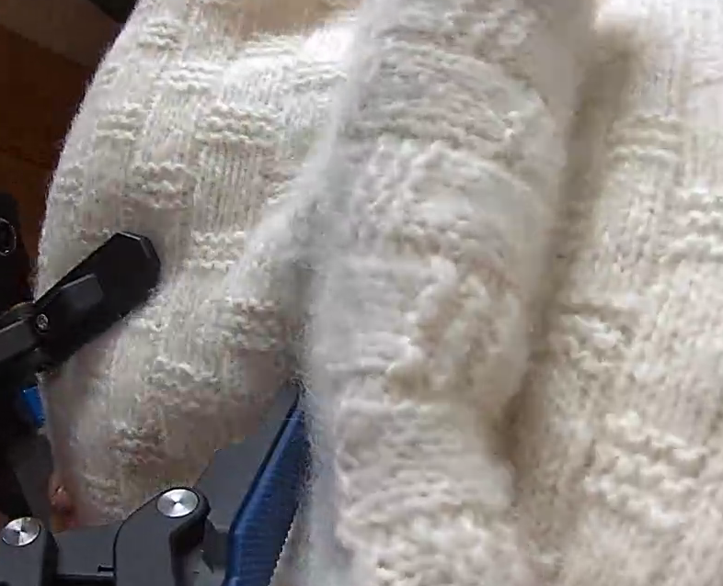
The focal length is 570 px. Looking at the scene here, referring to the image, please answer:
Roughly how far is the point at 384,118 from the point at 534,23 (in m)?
0.033

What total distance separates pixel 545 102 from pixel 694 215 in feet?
0.108

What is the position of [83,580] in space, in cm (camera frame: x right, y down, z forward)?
(-4.7, 4.7, 7.6)

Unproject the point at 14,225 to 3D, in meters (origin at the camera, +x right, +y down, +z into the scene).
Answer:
(-0.170, -0.027, 0.235)

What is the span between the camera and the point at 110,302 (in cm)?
15.4

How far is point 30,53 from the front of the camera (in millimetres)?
1440

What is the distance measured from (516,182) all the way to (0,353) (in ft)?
0.490

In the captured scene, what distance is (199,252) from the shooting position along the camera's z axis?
0.151 m

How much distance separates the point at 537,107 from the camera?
0.092 meters

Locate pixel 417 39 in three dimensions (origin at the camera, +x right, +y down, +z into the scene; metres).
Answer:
(0.009, -0.044, 0.090)

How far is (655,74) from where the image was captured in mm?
91

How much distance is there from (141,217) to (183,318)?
32 millimetres

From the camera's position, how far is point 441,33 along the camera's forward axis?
0.294 ft

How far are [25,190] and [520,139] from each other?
62.45 inches

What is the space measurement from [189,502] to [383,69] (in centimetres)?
8.3

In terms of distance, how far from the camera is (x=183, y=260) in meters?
0.152

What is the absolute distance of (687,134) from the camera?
0.279ft

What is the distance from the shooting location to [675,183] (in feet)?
0.276
